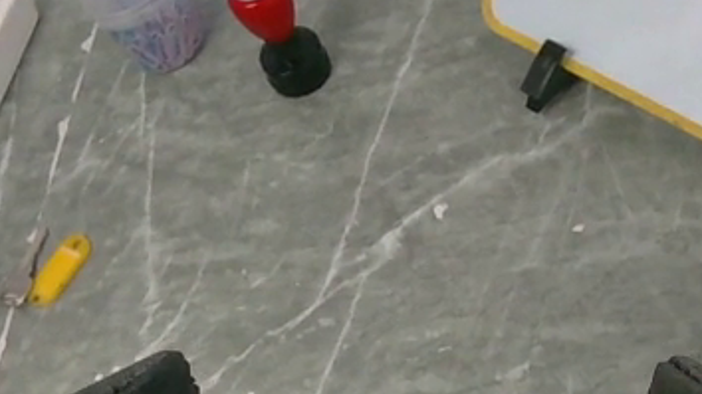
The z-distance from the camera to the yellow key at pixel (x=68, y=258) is 0.46 metres.
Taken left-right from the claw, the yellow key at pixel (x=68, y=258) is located 0.23 metres left.
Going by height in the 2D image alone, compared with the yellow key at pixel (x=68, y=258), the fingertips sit lower.
